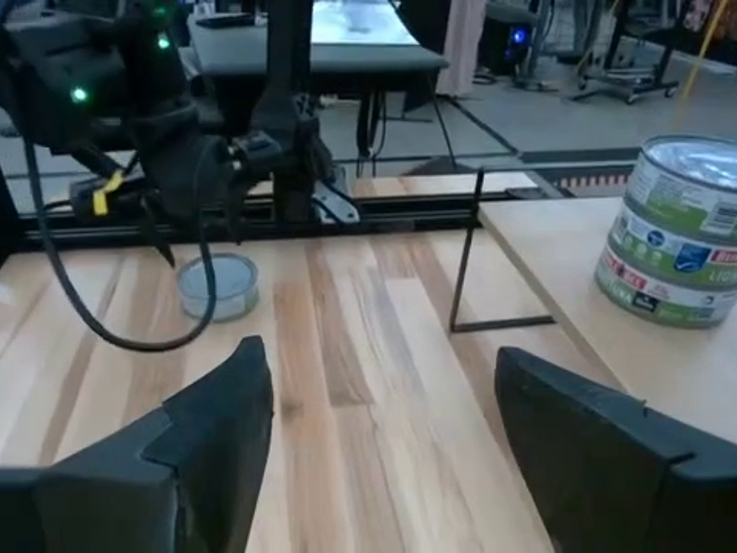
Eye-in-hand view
If I wanted my jaws lined up with the green-labelled tuna tin at x=713, y=189, how far would I slide sideways?
Answer:
7.3 inches to the right
how much further does the gripper need to advance to be level with the green-labelled tuna tin at x=713, y=189
Answer:
6.6 inches
